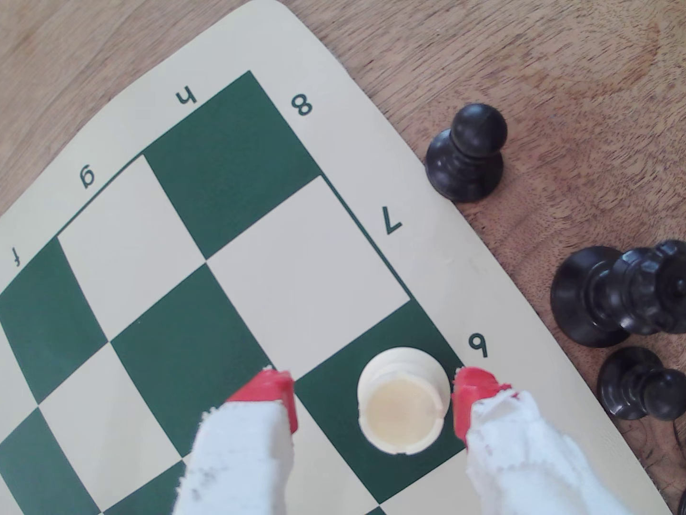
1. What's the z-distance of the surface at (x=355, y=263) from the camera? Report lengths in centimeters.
Around 14.2 centimeters.
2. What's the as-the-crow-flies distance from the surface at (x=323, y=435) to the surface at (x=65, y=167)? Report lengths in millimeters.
Roughly 108 millimeters in a straight line.
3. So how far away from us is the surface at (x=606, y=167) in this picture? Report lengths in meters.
I'd say 0.137 meters.
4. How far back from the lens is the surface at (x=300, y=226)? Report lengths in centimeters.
Somewhere near 14.5 centimeters.
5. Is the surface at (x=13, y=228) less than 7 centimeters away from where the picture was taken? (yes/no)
no
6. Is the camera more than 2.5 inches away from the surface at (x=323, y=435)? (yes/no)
yes
